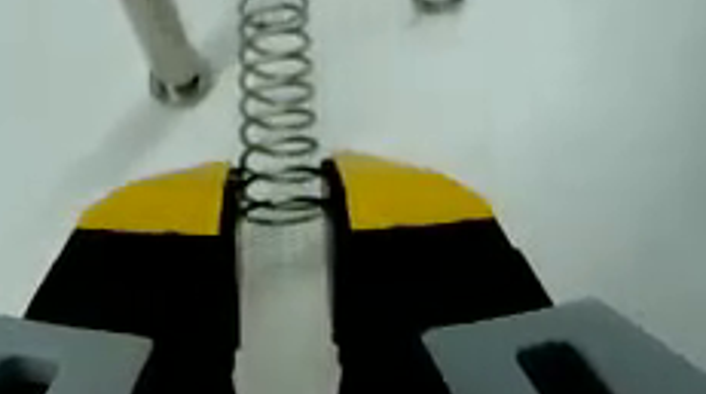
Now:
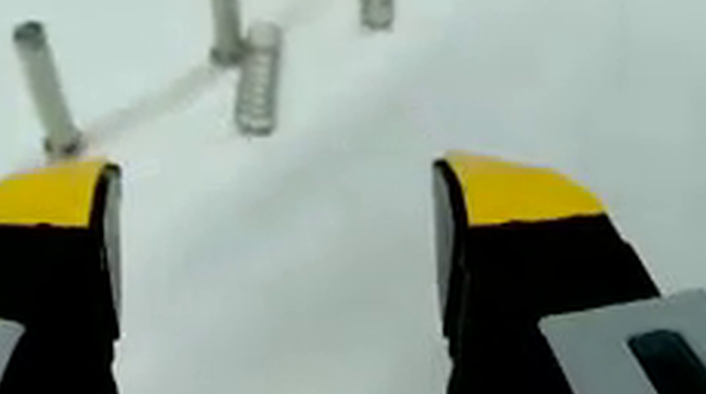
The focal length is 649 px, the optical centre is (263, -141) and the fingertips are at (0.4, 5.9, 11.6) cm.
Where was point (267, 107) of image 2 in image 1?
out of view
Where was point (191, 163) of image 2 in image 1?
[373, 65]
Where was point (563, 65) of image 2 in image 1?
out of view
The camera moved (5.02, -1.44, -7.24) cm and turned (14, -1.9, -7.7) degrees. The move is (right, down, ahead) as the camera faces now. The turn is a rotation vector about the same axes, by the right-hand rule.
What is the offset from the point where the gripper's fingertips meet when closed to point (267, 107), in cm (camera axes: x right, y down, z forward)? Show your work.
In image 1: out of view, so can't triangulate
Depth ≈ 23.8 cm
Right of the camera ≈ 0.2 cm
Down from the camera ≈ 9.6 cm
Offset = (right, down, depth) - fingertips = (0.2, 9.6, 23.8) - (0.4, 5.9, 11.6) = (-0.2, 3.7, 12.2) cm
Is that point where the fingertips would close? no
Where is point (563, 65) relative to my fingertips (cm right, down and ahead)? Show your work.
In image 1: out of view, so can't triangulate
Depth ≈ 25.3 cm
Right of the camera ≈ 13.2 cm
Down from the camera ≈ 9.0 cm
Offset = (right, down, depth) - fingertips = (13.2, 9.0, 25.3) - (0.4, 5.9, 11.6) = (12.8, 3.1, 13.7) cm
Is that point where the fingertips would close? no
